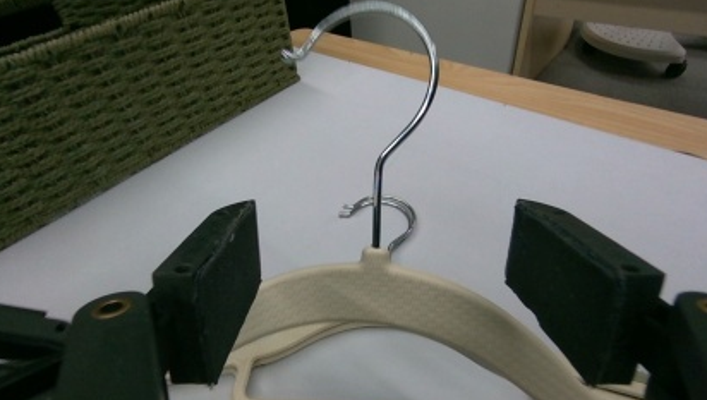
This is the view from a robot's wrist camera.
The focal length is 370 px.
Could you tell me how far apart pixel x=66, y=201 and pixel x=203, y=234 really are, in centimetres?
Just about 30.3cm.
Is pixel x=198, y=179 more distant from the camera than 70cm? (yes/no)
no
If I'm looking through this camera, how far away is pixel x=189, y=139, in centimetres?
Depth: 36.3cm.
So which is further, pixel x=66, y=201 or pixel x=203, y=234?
Pixel x=66, y=201, I'd say.
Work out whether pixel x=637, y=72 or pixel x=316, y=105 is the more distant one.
That would be pixel x=637, y=72.
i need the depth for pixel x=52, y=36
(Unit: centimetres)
Maybe 44.6cm.
